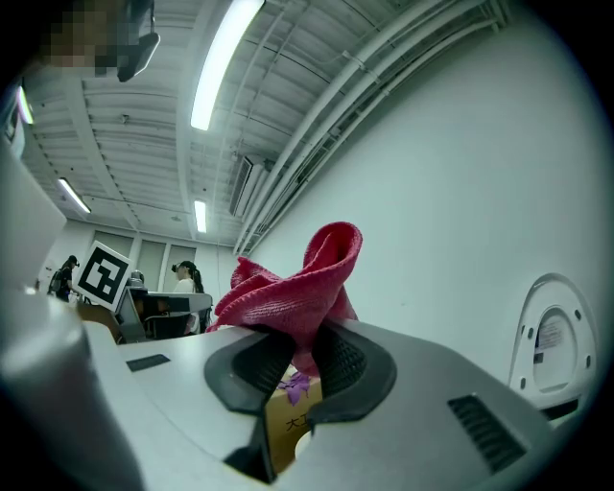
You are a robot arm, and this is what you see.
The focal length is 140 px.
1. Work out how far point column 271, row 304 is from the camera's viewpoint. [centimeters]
7.6 cm.
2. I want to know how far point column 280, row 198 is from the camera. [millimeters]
The depth is 2139 mm.
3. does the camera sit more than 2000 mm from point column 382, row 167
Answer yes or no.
no
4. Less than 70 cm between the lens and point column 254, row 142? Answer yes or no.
no
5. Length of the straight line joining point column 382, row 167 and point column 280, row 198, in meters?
It comes to 1.535 m.
